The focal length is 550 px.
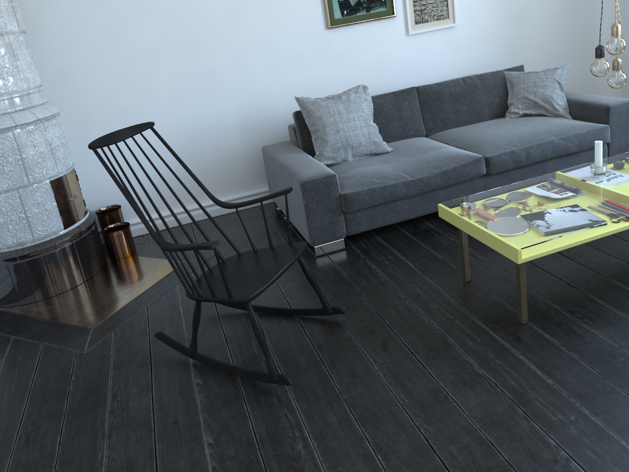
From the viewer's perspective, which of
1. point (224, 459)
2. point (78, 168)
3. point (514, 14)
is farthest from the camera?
point (514, 14)

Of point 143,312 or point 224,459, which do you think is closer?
point 224,459

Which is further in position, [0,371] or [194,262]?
[194,262]

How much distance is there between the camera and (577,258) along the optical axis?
279 cm

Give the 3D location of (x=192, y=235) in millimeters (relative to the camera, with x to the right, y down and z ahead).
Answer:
(-854, -7, 3882)

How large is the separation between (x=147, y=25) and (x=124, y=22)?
5.7 inches

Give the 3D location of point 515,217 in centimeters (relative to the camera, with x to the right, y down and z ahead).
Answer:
(412, -38, 1126)

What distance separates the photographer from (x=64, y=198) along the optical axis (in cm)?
328

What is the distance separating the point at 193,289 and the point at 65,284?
1358mm

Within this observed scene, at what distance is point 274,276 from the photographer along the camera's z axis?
2.24 meters

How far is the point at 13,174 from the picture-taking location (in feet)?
9.94

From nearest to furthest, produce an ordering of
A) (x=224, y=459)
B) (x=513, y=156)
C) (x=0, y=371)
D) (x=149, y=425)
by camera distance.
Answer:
(x=224, y=459) < (x=149, y=425) < (x=0, y=371) < (x=513, y=156)

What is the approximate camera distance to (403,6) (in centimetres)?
405

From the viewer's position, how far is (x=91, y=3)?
11.2ft

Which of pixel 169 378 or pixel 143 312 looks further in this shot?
pixel 143 312

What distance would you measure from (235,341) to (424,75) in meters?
2.76

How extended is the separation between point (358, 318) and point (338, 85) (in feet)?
7.05

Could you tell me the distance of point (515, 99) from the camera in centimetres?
398

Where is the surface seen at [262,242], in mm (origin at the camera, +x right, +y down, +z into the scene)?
(-334, 41, 3576)

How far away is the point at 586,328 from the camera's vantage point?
2.29 m

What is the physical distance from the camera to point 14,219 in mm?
3102

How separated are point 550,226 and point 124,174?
9.96m

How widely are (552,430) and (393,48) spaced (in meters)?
3.09
